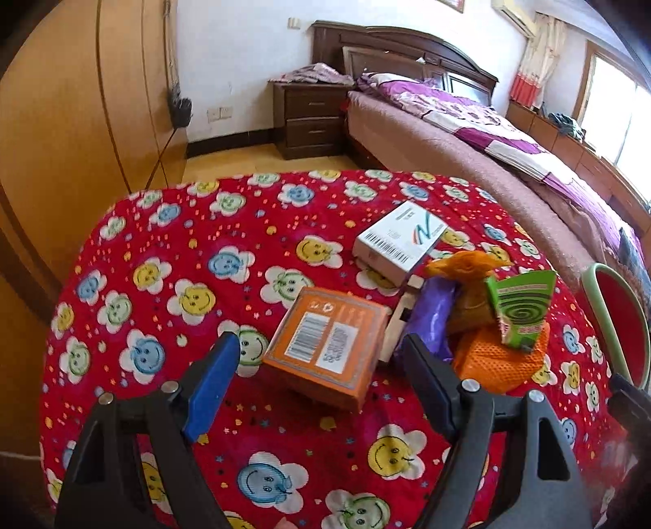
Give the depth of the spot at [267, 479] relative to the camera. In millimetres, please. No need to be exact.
95
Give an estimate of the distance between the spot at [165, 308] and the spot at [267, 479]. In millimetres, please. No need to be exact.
135
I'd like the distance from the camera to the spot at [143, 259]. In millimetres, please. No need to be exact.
185
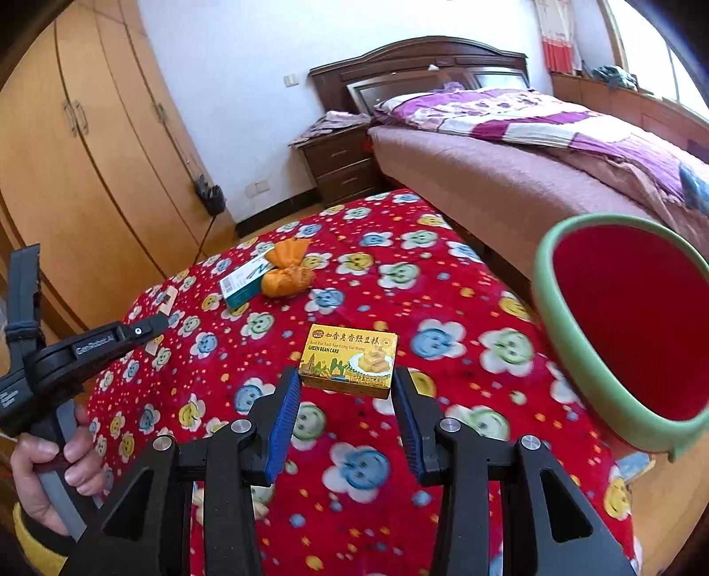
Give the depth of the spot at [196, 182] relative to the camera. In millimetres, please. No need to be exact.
1252
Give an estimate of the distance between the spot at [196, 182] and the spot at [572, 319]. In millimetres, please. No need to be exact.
1646
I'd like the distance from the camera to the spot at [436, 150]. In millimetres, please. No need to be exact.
898
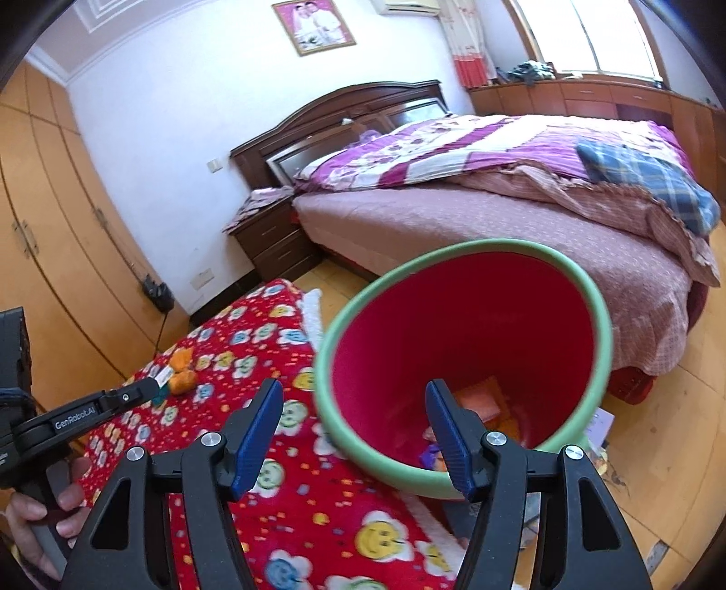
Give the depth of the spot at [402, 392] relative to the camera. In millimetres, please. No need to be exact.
354
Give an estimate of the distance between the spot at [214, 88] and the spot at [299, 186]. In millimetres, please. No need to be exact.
1049
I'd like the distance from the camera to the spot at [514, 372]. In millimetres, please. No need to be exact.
335
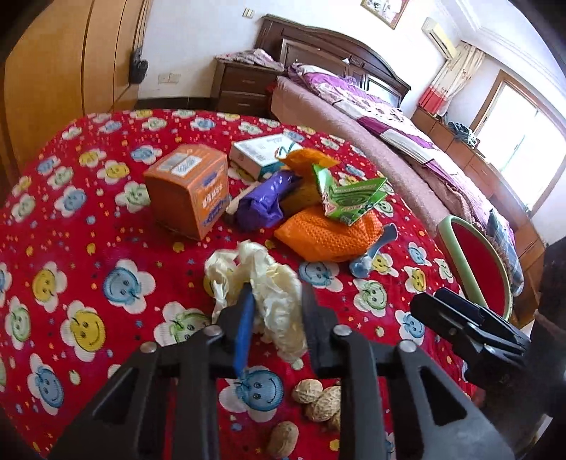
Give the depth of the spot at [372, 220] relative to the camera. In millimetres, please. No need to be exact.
174
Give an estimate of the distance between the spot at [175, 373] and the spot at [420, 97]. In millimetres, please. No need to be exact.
3691
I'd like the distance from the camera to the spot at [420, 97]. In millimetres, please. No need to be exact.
2250
